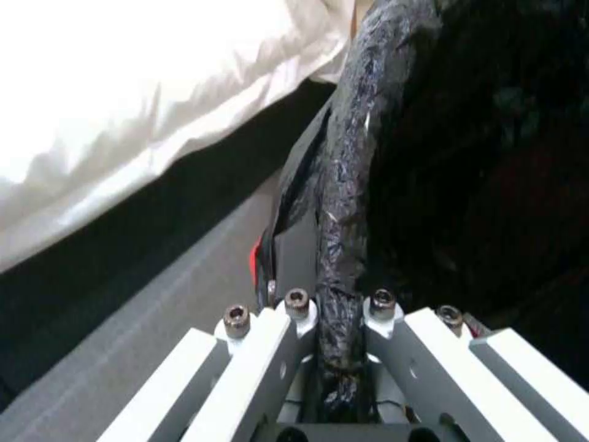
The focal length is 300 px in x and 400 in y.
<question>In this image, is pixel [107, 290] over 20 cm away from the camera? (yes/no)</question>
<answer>yes</answer>
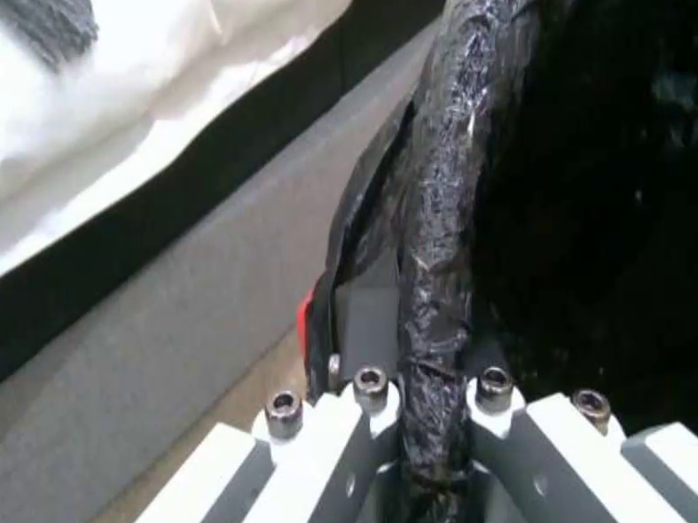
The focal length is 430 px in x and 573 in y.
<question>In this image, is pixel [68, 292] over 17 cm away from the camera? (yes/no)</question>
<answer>yes</answer>
